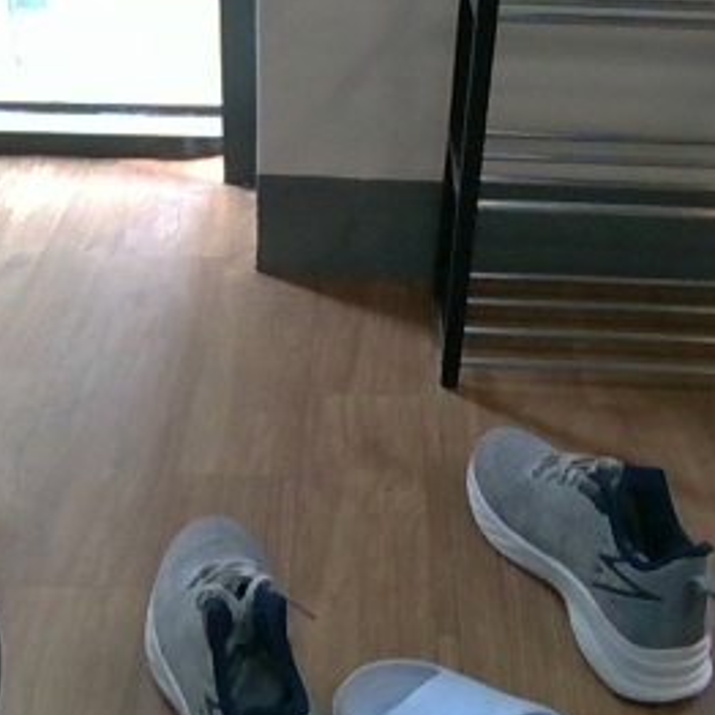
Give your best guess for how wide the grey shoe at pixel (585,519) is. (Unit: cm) 10.1
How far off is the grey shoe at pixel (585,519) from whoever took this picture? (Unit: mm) 754
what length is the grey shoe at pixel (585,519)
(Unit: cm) 22.9
